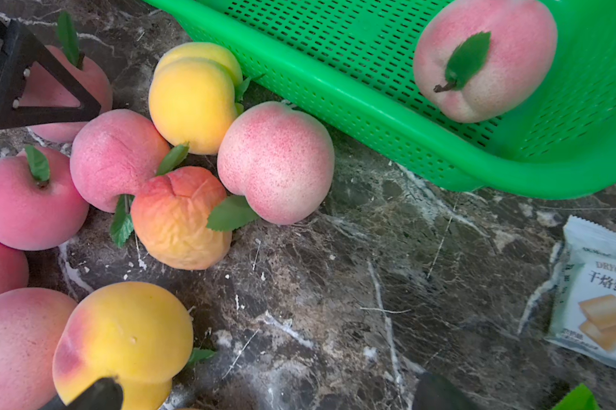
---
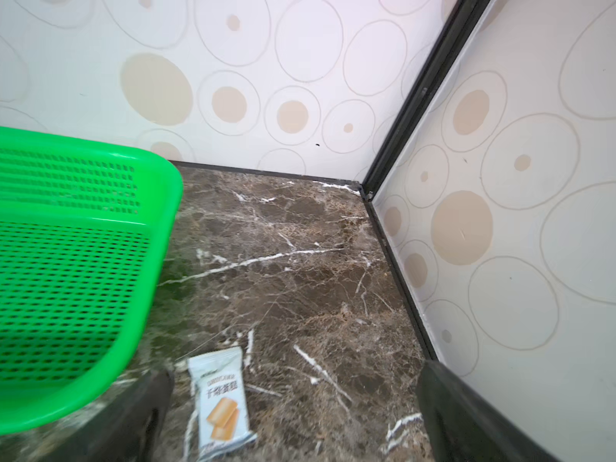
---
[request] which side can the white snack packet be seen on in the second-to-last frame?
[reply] right
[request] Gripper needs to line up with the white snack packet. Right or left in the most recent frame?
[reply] left
